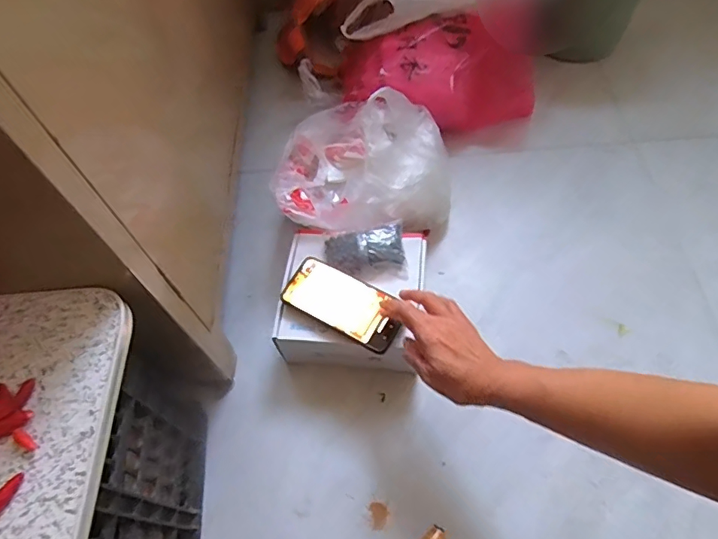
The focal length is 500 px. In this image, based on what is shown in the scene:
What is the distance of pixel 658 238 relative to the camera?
832 mm

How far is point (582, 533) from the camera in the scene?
0.605 m

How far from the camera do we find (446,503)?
24.54 inches

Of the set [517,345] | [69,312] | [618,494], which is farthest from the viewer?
[517,345]

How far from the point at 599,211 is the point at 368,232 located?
0.433m

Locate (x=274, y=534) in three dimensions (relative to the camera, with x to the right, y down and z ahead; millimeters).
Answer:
(-107, 338, 632)

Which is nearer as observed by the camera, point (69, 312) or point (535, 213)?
point (69, 312)

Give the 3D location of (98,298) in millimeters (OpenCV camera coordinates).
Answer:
(-242, 27, 460)

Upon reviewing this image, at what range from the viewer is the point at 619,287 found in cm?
77.5

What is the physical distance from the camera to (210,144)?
0.938 metres

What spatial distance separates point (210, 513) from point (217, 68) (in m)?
0.774

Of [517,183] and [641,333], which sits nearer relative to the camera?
[641,333]

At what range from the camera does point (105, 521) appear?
43.7 cm

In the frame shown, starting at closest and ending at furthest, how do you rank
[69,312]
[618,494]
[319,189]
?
[69,312], [618,494], [319,189]

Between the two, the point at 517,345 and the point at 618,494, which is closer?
the point at 618,494

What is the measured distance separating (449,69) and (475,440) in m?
0.658

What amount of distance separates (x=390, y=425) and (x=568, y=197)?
515 mm

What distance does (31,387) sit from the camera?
41.8cm

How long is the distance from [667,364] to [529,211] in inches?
12.42

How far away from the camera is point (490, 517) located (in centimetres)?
61.8

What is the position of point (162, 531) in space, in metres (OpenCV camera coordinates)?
(-0.219, 0.291, 0.551)

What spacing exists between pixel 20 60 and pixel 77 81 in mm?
99

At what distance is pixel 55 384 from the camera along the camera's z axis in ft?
1.374
